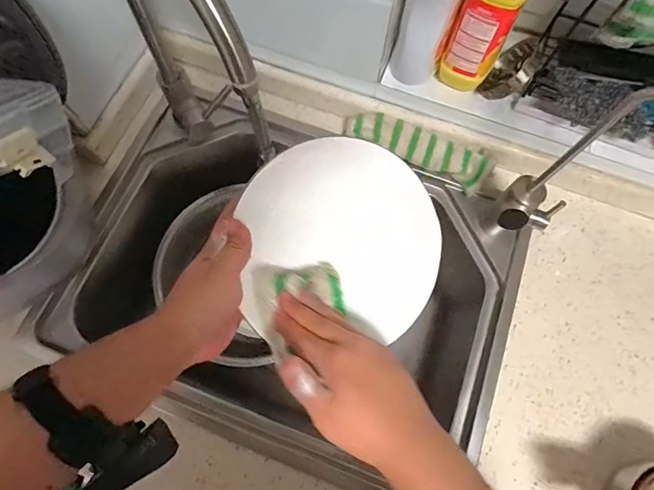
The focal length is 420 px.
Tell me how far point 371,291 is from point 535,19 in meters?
0.476

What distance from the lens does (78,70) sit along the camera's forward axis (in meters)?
0.546

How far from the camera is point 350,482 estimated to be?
502 millimetres

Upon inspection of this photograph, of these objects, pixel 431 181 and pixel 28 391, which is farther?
pixel 431 181

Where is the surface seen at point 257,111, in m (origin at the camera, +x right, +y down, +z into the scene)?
(-0.065, -0.124, 0.391)

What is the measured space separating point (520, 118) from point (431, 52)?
0.162 m

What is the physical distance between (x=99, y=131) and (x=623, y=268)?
78.0 cm

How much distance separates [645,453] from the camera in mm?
524

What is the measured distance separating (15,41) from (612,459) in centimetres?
80.2

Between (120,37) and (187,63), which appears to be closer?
(120,37)

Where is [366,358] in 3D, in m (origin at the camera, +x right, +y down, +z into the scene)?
(0.031, 0.090, 0.331)

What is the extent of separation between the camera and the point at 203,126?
0.606 m

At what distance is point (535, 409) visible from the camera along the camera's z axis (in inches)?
20.83

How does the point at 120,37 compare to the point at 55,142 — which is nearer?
the point at 55,142

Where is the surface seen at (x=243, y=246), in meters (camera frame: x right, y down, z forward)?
(-0.068, 0.001, 0.343)

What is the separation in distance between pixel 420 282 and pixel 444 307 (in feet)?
1.040

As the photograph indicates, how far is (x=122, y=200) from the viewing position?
622 mm

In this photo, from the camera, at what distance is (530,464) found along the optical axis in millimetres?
512

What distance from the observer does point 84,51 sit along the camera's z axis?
1.788ft

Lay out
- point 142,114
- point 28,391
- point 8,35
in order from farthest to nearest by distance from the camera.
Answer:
1. point 142,114
2. point 8,35
3. point 28,391

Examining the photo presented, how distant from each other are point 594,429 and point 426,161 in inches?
16.35

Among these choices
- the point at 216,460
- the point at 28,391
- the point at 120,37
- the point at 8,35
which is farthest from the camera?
the point at 120,37

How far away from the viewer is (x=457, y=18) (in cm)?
51.7
